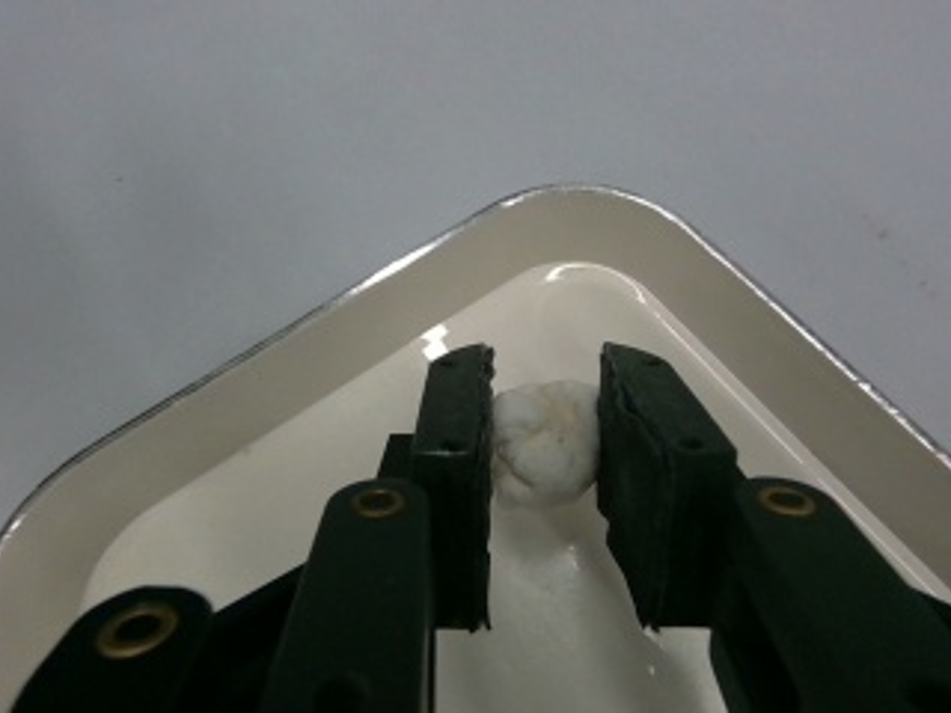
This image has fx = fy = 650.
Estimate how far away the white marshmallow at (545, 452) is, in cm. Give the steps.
True span ≈ 1.7 cm
Opposite edges: (545, 384), (545, 500)
Span in pixels = 500 - 384 = 116 px
Distance = focal length · true span / span in pixels = 650 · 1.7 / 116 = 9.5 cm
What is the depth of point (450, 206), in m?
0.163
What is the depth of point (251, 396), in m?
0.128
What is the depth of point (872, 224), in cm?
15.1
